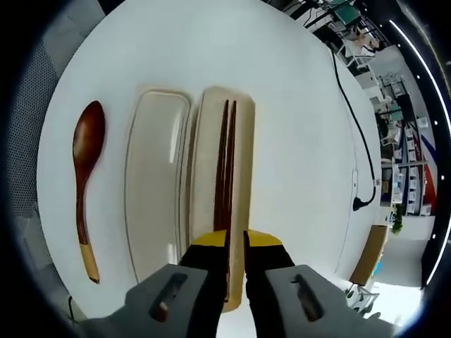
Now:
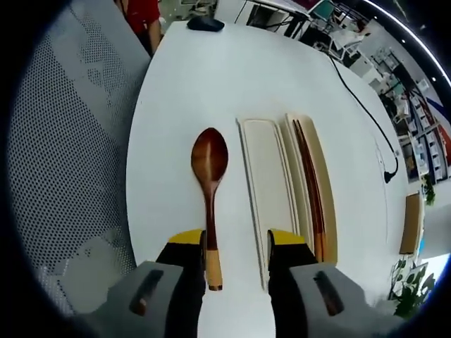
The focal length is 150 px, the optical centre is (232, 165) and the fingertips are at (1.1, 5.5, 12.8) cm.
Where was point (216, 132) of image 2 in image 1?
[100, 107]
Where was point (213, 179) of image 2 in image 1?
[83, 166]
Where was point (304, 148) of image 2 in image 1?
[228, 136]
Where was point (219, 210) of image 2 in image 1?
[90, 204]
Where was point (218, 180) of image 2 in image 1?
[89, 168]
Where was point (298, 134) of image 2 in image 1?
[226, 118]
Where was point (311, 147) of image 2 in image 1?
[239, 137]
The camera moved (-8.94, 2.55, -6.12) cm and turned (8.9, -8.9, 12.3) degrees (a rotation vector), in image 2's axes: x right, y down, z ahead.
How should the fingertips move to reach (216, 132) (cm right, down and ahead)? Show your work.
Same point in image 1: (100, 107)
Lens distortion: too large to triangulate
Depth ≈ 16.5 cm
Right of the camera = (x - centre x) * depth / focal length = (216 - 232) * 16.5 / 150 = -1.8 cm
Down from the camera = (y - centre y) * depth / focal length = (132 - 165) * 16.5 / 150 = -3.6 cm
From the fingertips = (right, down, depth) - fingertips = (-1.8, -3.6, 16.5) - (1.1, 5.5, 12.8) = (-2.9, -9.1, 3.7) cm
Between the fingers? no
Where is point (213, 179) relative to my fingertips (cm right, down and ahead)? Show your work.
Same point in image 1: (83, 166)
Lens distortion: too large to triangulate
Depth ≈ 15.5 cm
Right of the camera = (x - centre x) * depth / focal length = (213 - 232) * 15.5 / 150 = -2.0 cm
Down from the camera = (y - centre y) * depth / focal length = (179 - 165) * 15.5 / 150 = 1.4 cm
From the fingertips = (right, down, depth) - fingertips = (-2.0, 1.4, 15.5) - (1.1, 5.5, 12.8) = (-3.1, -4.1, 2.7) cm
Between the fingers? no
